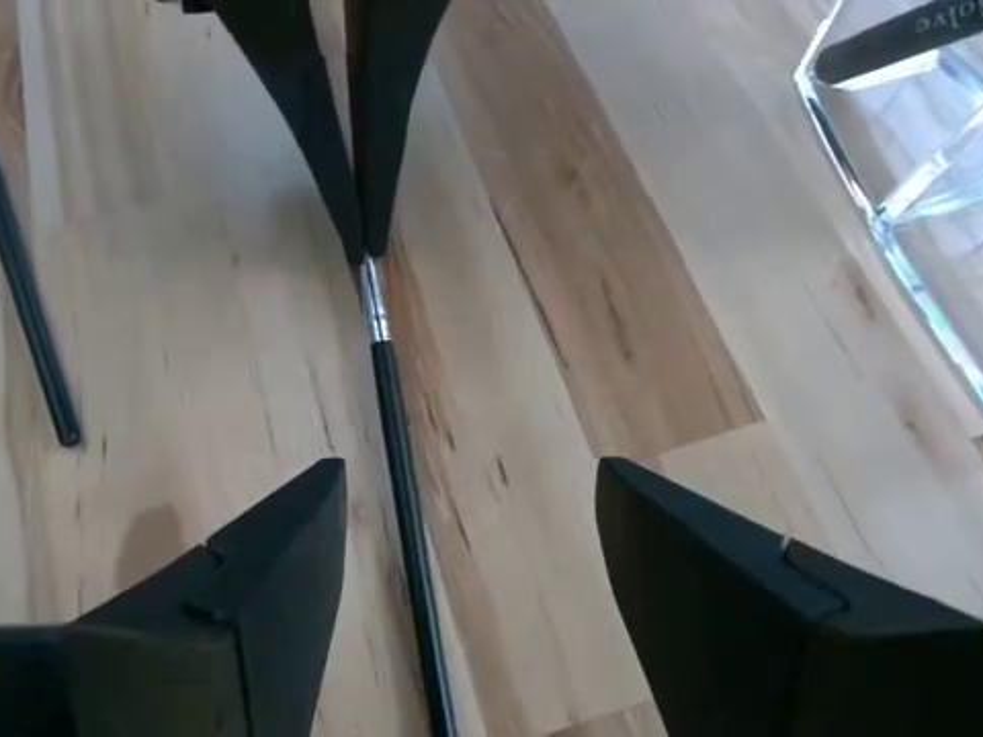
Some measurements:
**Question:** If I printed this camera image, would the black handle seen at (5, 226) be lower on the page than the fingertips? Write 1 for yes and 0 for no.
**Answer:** 0

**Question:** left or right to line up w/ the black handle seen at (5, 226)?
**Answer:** Left

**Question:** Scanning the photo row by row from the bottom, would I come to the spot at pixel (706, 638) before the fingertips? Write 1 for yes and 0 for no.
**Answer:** 1

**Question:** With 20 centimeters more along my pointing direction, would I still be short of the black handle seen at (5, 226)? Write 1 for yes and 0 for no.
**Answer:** 0

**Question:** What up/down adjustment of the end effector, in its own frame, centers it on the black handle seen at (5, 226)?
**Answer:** 2.7 centimeters up

